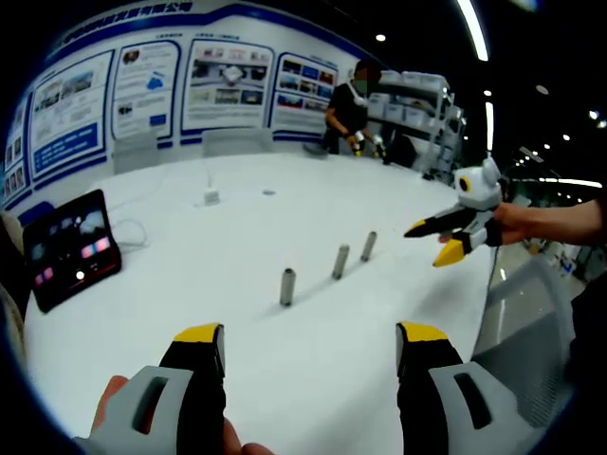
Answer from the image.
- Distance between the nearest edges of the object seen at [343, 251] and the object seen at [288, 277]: 8 cm
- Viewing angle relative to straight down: 60°
